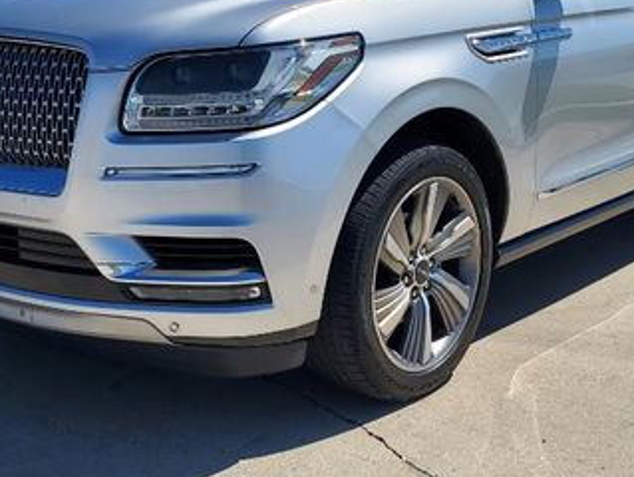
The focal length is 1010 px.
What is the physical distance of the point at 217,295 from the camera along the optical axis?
2824mm

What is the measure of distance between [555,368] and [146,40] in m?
1.94

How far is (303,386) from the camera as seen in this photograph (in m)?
3.58

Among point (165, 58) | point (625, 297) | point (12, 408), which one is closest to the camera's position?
point (165, 58)

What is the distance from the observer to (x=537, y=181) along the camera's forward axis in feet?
12.5

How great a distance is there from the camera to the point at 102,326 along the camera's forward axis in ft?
9.48

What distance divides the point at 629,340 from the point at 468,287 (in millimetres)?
859

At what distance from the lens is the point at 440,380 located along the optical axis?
3504 mm

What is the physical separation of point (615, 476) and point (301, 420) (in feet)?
3.20

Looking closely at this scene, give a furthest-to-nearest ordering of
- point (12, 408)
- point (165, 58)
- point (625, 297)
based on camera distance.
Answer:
1. point (625, 297)
2. point (12, 408)
3. point (165, 58)

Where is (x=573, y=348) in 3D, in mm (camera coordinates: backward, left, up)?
(-3937, -984, -420)

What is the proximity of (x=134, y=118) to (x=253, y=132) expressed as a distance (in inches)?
13.4

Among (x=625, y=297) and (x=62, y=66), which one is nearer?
(x=62, y=66)

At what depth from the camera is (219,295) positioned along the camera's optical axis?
9.27 feet

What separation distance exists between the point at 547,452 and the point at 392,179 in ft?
3.06

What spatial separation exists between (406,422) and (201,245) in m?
0.96

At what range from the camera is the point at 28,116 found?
297cm

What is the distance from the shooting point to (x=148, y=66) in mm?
2770

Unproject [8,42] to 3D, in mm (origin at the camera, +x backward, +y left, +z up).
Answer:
(-3021, 936, 594)

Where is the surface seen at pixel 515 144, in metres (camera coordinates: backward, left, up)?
(-3.61, -0.71, 0.34)

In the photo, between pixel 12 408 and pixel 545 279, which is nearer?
pixel 12 408

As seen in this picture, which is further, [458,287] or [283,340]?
[458,287]

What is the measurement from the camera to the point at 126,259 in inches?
111
